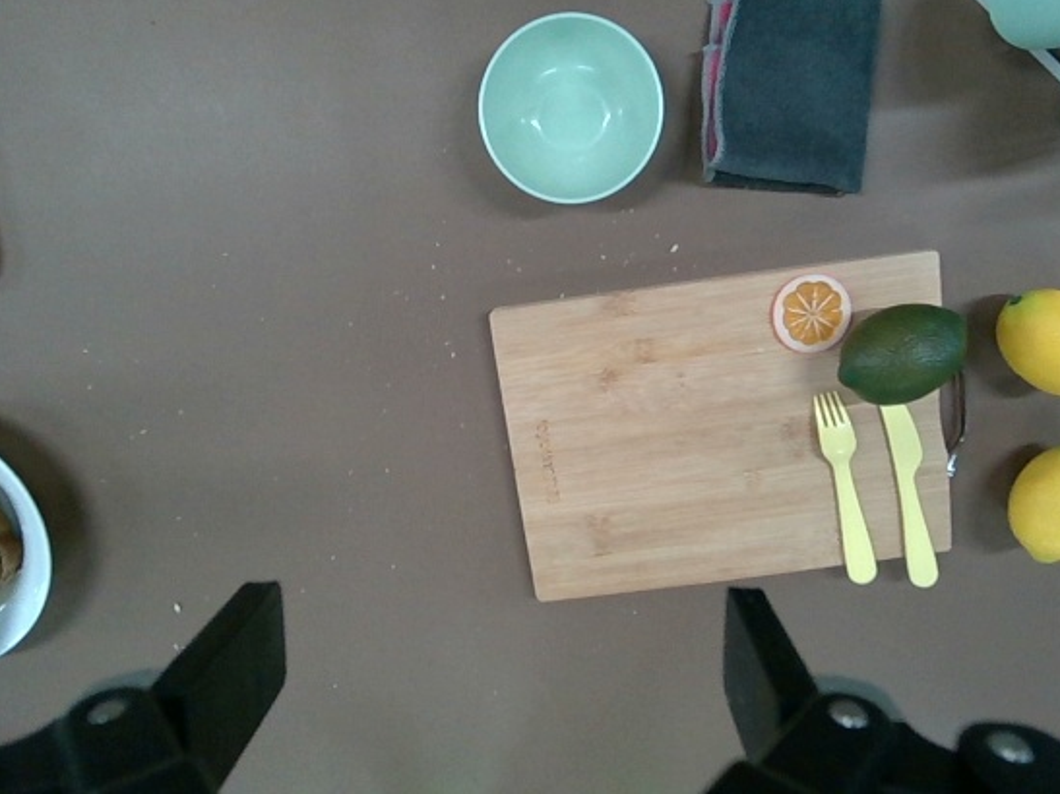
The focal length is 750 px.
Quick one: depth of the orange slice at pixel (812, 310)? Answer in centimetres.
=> 54.0 centimetres
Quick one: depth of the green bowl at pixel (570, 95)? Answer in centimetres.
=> 52.0 centimetres
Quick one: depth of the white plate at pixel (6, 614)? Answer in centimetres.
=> 59.9 centimetres
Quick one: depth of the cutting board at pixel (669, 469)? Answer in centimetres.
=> 57.1 centimetres
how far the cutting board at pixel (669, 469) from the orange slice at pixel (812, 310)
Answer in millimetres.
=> 159 millimetres
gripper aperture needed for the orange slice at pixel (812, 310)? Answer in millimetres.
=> 56 millimetres
